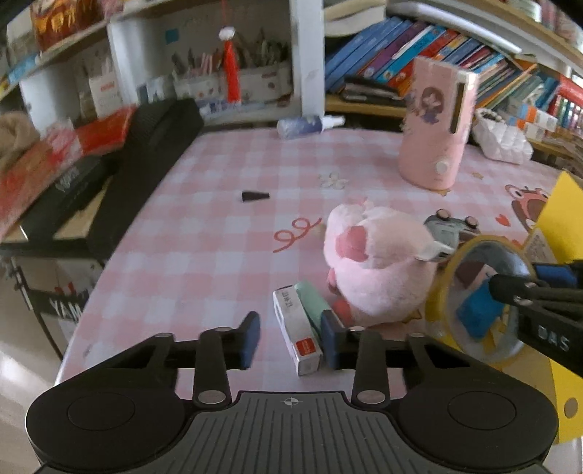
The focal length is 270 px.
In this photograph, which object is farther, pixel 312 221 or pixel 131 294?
pixel 312 221

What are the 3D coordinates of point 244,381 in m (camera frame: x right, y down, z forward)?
(-0.033, 0.089, 0.170)

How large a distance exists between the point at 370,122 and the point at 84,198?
503 millimetres

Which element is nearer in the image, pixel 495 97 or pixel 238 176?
pixel 238 176

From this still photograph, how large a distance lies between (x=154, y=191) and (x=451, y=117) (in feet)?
1.272

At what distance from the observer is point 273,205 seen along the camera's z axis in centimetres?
30.0

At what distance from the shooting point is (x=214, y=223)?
283 millimetres

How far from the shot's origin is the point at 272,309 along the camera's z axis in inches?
8.28

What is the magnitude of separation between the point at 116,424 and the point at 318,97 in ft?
1.621

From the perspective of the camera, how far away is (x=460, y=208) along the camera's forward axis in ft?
0.954

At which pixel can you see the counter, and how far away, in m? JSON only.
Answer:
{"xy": [203, 237], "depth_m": 0.268}

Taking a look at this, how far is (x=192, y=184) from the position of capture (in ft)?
1.122

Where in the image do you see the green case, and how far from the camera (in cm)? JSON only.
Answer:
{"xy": [309, 303], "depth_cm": 18.1}

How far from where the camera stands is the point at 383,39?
38.9 cm

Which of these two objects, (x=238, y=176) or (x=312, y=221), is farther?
(x=238, y=176)

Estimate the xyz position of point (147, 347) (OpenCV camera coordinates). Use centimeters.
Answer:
(-5.1, 3.4, 8.2)

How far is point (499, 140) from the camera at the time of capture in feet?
1.179

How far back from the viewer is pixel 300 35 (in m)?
0.335

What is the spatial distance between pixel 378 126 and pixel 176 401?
53.3cm

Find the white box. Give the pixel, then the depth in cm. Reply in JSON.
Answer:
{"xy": [297, 339], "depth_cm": 15.9}
